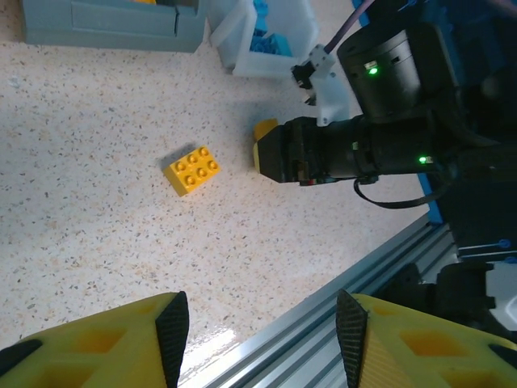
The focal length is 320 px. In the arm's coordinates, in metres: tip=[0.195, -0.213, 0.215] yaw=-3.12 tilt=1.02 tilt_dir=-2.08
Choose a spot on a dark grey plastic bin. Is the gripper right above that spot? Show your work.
Dark grey plastic bin: pixel (85, 23)
Spot straight below the gripper: (97, 307)
Gap right in the image ≈ -0.056 m
Gap up in the image ≈ 0.211 m
Image right, in the arm's axes = (cos(yaw), sin(yaw)) = (cos(-3.12), sin(-3.12)) = (-1.000, -0.022)
Image up, in the arm's axes = (-sin(yaw), cos(yaw)) = (0.022, -1.000)
Move = gap right · image right + gap up · image up = -0.056 · (-1.000, -0.022) + 0.211 · (0.022, -1.000) = (0.061, -0.210) m
New position = tip + move = (0.195, -0.213) + (0.061, -0.210) = (0.256, -0.423) m
Length of the move = √(0.061² + (-0.210)²) = 0.219 m
Lined up (within 0.02 m)? 0.219 ≥ 0.02, so no
